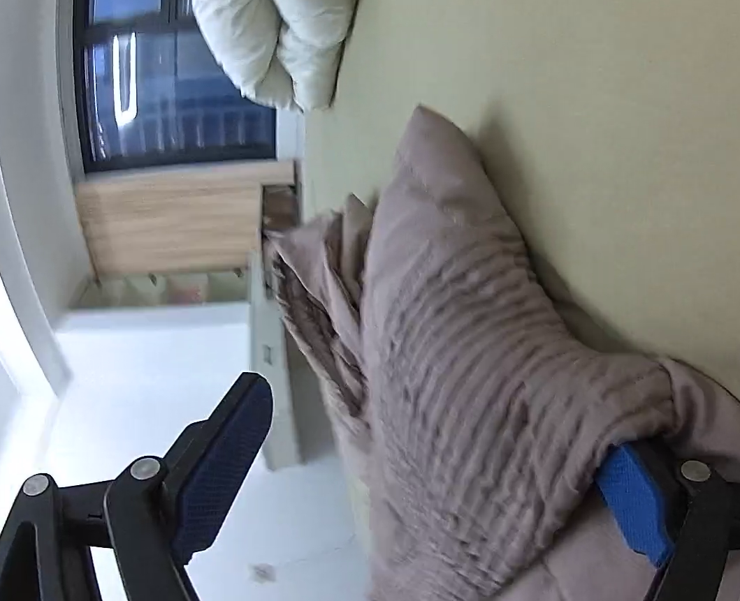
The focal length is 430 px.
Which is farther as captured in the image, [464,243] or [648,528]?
[464,243]

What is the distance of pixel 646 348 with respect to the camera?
99mm

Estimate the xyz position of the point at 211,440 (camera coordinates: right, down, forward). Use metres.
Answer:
(-0.034, 0.030, 0.085)

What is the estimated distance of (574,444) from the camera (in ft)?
0.307

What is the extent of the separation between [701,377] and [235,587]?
2081mm

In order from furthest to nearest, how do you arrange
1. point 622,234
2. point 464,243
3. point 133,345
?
point 133,345 → point 464,243 → point 622,234

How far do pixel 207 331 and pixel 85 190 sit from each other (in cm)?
140.6

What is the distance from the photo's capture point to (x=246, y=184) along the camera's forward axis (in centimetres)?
274.0

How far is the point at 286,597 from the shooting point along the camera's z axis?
1.546m

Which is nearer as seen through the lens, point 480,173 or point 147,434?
point 480,173

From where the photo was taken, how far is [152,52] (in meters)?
2.258

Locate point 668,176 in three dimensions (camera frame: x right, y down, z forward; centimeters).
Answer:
(7.1, -2.9, 8.2)

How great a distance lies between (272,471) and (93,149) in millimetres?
2515

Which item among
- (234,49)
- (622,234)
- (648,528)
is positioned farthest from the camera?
(234,49)

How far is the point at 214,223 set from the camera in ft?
9.364

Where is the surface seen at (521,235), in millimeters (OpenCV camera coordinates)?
(58, -25, 157)

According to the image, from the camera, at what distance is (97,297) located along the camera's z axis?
8.914 ft

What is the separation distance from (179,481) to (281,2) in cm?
48.3

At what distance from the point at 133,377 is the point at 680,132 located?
9.594ft

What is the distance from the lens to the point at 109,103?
239.5cm

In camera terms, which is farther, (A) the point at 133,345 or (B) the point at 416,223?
(A) the point at 133,345

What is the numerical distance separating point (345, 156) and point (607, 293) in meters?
0.470

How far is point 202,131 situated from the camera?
267.9 cm
